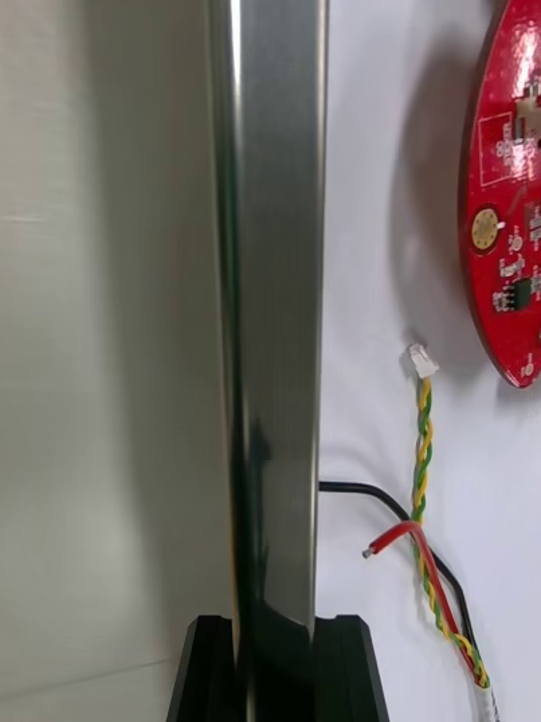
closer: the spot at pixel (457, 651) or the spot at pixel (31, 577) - the spot at pixel (31, 577)
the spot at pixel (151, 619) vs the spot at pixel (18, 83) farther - the spot at pixel (151, 619)
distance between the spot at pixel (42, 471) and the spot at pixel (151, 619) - 48 millimeters
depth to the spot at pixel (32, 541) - 109 millimeters
